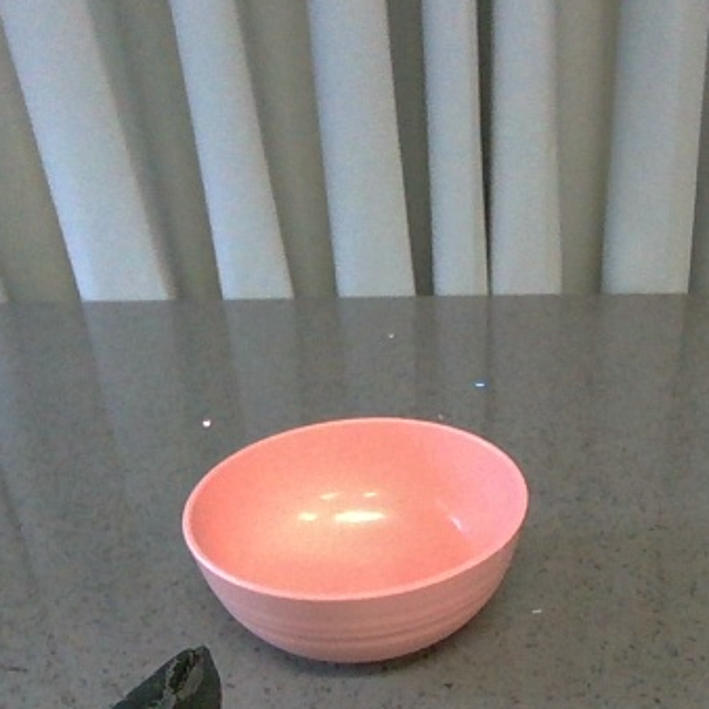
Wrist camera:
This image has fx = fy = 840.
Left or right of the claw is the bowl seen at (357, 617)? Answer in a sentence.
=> With the gripper as reference, the bowl seen at (357, 617) sits to the left.
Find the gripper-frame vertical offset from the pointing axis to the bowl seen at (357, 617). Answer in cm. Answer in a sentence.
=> The TCP, moving up or down in gripper coordinates to center on the bowl seen at (357, 617), needs to go 11.3 cm down.
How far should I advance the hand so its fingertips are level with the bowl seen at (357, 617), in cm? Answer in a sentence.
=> Moving straight along its axis, the tool tip reaches the level of the bowl seen at (357, 617) after 14.6 cm.
